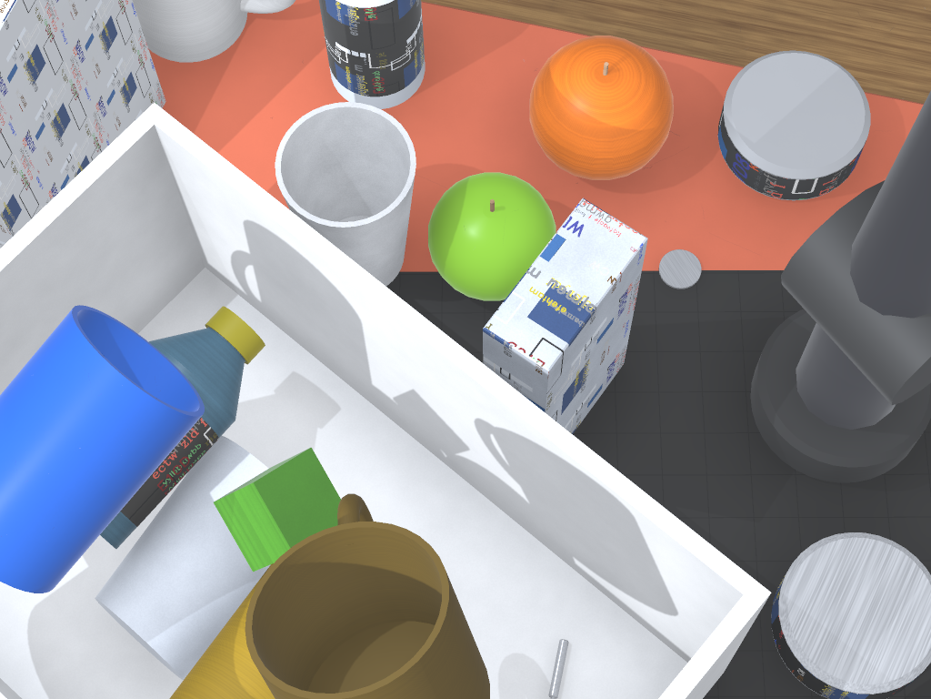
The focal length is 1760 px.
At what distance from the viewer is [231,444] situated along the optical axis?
0.895 m

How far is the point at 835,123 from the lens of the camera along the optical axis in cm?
101.5

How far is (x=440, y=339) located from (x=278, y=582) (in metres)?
0.138

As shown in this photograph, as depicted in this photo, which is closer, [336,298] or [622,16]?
[336,298]

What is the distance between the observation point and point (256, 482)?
824 millimetres

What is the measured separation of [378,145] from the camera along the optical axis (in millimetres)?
960

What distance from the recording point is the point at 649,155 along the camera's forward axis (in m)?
1.003

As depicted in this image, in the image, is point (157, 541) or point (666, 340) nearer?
point (157, 541)

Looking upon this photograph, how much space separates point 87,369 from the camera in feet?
2.535

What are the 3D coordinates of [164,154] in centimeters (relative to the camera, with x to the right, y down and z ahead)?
(-15.3, -9.9, 89.3)

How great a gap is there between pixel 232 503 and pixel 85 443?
0.301 feet

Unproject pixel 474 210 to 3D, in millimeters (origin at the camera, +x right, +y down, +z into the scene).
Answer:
(5, -76, 962)

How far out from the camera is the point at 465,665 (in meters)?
0.747

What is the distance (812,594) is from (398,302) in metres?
0.271

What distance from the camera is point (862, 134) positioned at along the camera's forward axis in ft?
3.324

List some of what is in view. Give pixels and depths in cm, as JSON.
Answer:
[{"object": "cup", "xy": [351, 182], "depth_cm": 99.9}, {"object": "coin", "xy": [680, 268], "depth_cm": 101.7}]

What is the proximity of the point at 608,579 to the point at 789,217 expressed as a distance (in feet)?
0.841

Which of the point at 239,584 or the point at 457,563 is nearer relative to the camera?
the point at 239,584
